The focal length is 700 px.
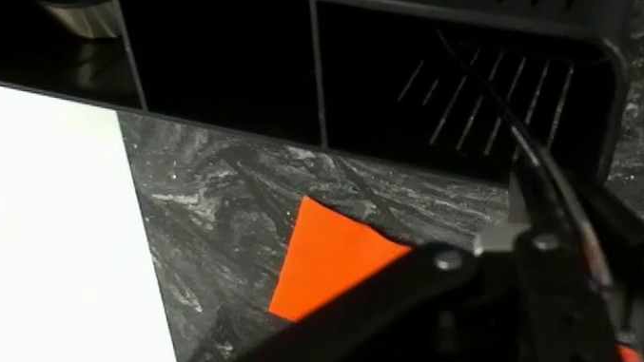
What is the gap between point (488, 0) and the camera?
20.2 centimetres

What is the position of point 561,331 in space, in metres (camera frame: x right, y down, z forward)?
(0.033, 0.021, 0.092)

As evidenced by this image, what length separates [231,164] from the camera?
1.499ft

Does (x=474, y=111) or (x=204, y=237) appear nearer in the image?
(x=474, y=111)

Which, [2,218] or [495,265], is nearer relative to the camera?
[495,265]

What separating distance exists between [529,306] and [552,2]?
129 mm

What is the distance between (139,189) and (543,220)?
414 millimetres

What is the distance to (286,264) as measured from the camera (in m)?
0.499

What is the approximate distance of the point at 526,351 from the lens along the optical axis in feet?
0.311

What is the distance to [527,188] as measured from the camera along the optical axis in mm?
155

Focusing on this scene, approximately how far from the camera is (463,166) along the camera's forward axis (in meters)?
0.240

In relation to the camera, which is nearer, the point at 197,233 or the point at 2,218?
the point at 197,233

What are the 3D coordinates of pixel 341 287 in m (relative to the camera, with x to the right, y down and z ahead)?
(0.014, 0.073, 0.488)

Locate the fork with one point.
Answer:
[534,148]

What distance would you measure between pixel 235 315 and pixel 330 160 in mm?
210

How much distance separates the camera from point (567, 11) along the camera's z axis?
0.194 metres

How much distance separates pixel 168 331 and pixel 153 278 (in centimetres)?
7.0

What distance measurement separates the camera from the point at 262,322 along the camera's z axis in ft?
1.853
